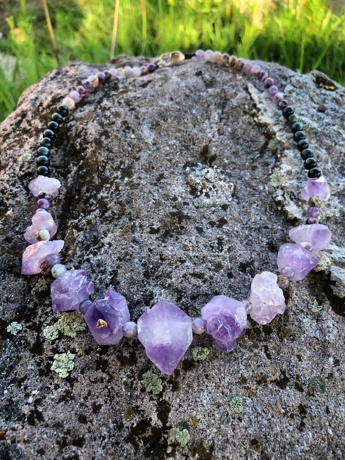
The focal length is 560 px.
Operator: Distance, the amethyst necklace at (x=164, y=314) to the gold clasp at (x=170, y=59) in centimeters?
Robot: 18.9 cm.
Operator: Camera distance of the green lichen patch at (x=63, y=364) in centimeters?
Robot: 24.9 cm.
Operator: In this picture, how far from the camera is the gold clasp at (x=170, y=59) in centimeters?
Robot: 36.7 cm.
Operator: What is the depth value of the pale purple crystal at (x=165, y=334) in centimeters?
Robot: 25.0 cm.
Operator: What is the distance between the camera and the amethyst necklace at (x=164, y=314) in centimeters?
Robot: 25.4 cm.
